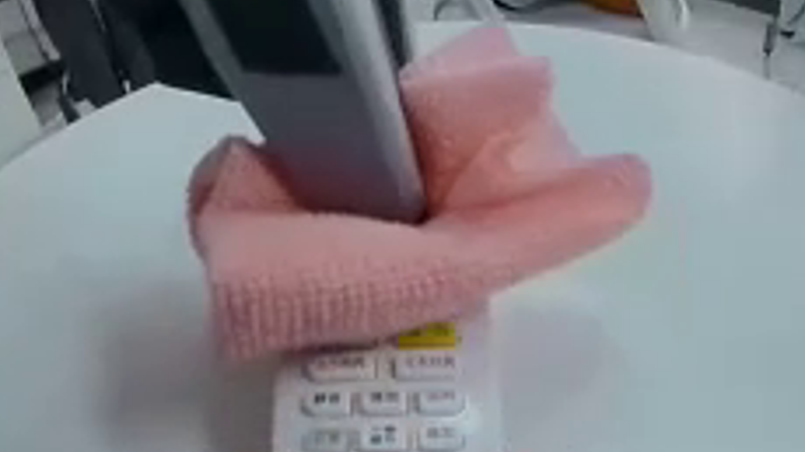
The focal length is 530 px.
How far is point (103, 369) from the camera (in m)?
0.157
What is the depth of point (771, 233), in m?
0.172
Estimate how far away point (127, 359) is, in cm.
15.9
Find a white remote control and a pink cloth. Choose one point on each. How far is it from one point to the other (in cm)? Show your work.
White remote control: at (383, 404), depth ≈ 11.4 cm
Pink cloth: at (404, 222), depth ≈ 12.9 cm
Difference in the image plane ≈ 4.1 cm
Depth difference = 12.9 - 11.4 = 1.5 cm
Distance = √(difference in the image plane² + depth difference²) = √(4.1² + 1.5²) = 4.4 cm
